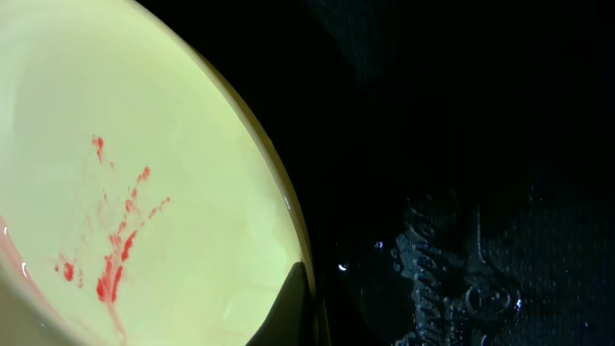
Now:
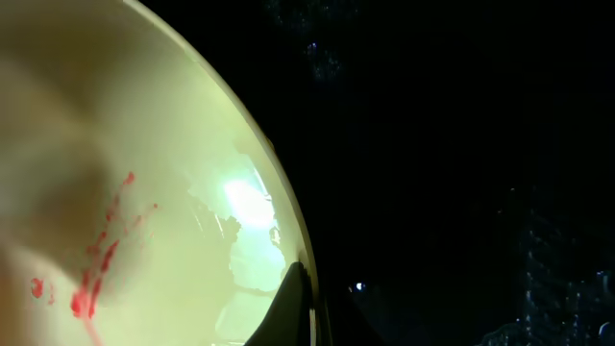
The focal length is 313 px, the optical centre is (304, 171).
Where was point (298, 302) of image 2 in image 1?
on the gripper
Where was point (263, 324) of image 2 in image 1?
on the gripper
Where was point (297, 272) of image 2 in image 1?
on the gripper
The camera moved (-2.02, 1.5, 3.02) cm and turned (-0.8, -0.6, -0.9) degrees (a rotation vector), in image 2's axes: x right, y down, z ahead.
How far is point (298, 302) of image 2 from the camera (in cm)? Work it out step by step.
In image 1: it moves with the camera, so can't triangulate
Estimated depth: about 7.0 cm
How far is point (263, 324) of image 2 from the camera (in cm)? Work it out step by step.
In image 1: it moves with the camera, so can't triangulate
Estimated depth: about 6.2 cm
